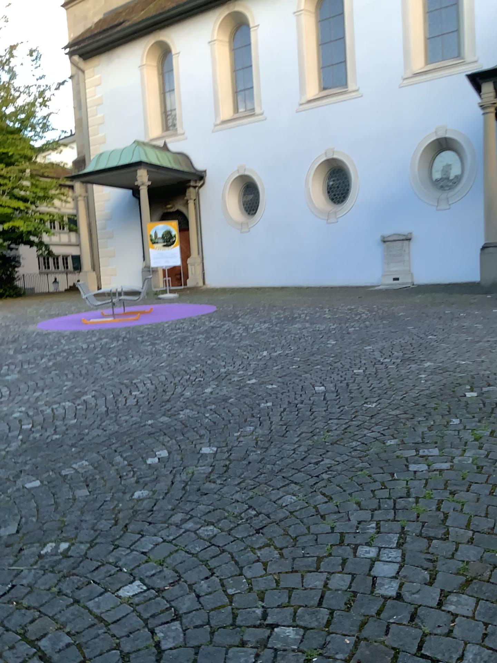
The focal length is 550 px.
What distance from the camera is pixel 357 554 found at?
83.7 inches

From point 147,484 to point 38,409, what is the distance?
7.10ft

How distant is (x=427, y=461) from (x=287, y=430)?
41.9 inches

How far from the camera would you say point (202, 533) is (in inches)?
96.2

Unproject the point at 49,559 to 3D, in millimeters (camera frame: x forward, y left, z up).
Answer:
(2359, 850, -1008)

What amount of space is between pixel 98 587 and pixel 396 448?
180 centimetres

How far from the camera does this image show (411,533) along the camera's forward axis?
87.8 inches

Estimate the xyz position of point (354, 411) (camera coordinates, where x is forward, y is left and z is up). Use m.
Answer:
(3.95, -0.77, -0.63)

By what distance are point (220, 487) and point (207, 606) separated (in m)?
1.00

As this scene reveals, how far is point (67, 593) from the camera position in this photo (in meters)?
2.11

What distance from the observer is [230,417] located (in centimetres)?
417

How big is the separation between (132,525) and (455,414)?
86.1 inches

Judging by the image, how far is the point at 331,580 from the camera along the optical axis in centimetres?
199

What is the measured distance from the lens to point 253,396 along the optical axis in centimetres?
469

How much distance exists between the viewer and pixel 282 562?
7.04ft

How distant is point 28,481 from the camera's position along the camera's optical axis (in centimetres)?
323

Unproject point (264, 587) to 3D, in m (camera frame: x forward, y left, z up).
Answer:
(2.00, -0.06, -0.96)
